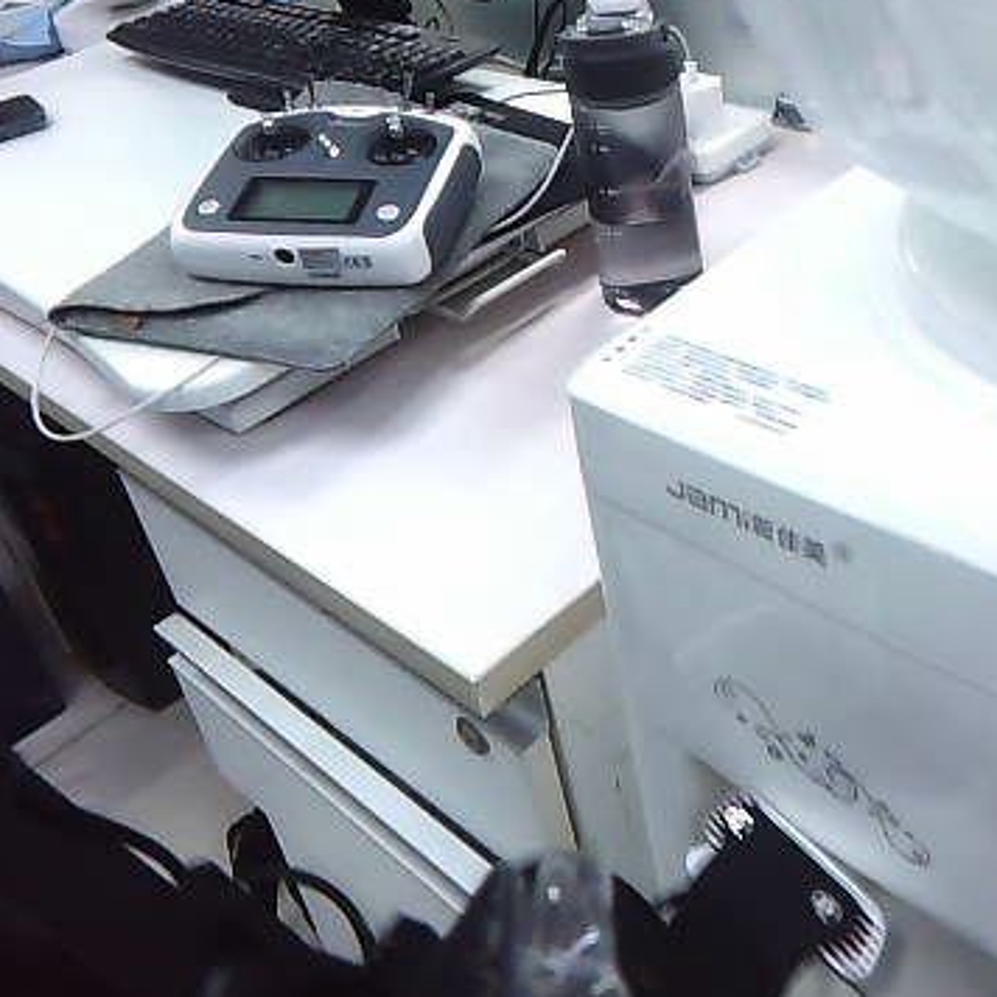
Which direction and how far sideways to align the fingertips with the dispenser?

right by 0.094 m

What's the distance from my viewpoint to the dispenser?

0.323 m

